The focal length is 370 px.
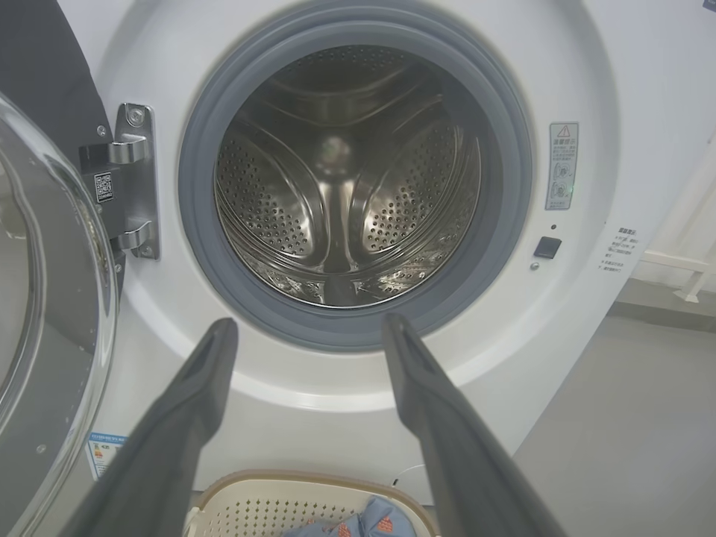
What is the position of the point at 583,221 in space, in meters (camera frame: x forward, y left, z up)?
(0.374, -0.215, 0.045)

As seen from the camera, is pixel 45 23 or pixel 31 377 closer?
pixel 45 23

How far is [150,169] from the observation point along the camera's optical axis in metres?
0.29

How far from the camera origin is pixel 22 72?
0.16m

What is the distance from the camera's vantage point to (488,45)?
11.27 inches

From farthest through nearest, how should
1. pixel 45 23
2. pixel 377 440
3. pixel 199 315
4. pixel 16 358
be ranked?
pixel 377 440, pixel 199 315, pixel 16 358, pixel 45 23

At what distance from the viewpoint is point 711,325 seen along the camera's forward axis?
1.31m

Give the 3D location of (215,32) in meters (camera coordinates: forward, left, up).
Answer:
(0.254, 0.104, 0.174)

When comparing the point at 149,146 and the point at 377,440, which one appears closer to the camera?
the point at 149,146

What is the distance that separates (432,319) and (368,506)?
248mm

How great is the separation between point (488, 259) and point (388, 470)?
13.11 inches

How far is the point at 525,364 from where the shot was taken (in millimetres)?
442

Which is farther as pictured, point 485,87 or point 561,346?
point 561,346

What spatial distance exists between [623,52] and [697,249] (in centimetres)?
142.7

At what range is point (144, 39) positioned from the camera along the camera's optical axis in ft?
0.80

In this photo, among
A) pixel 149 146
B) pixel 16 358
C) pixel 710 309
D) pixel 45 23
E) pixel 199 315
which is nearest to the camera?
pixel 45 23

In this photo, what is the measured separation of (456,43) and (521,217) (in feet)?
0.55

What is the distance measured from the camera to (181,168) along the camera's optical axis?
296mm

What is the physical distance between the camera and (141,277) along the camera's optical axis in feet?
1.11

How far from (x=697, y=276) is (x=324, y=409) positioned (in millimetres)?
1543

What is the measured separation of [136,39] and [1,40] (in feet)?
0.37

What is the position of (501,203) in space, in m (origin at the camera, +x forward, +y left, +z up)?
(0.358, -0.132, 0.060)

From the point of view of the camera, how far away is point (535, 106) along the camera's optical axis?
0.32 metres
